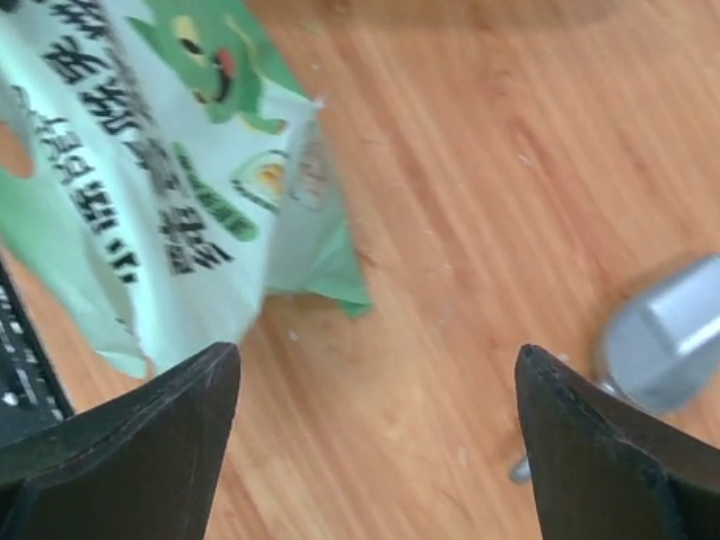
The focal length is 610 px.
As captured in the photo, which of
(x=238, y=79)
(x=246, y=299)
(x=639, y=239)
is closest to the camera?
(x=246, y=299)

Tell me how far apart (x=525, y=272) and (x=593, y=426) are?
0.361 meters

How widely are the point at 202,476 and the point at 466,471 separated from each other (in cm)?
31.5

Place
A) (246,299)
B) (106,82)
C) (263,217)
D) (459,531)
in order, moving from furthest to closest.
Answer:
1. (459,531)
2. (263,217)
3. (246,299)
4. (106,82)

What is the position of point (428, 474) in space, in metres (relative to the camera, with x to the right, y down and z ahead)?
(0.046, 0.137, 0.402)

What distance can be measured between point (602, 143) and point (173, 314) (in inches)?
15.30

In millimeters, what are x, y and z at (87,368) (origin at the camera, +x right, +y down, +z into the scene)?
(-165, 60, 382)

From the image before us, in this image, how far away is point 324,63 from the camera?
1.463ft

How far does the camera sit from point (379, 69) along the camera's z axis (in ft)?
1.484

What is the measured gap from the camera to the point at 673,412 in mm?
441

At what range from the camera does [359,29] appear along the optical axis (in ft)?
1.496

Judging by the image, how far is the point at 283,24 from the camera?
0.446 meters

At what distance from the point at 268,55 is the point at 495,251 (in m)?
0.205

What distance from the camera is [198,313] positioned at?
0.733 feet

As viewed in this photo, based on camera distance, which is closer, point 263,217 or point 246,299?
point 246,299

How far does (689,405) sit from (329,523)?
28.1 centimetres

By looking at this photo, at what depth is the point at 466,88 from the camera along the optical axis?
46.1cm

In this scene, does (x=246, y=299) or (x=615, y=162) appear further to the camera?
(x=615, y=162)

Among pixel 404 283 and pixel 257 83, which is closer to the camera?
pixel 257 83

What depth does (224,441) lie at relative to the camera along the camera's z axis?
14.2 cm

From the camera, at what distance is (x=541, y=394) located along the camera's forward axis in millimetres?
123

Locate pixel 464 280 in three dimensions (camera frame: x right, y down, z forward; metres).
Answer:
(0.075, 0.007, 0.432)

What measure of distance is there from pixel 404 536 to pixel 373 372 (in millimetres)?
108
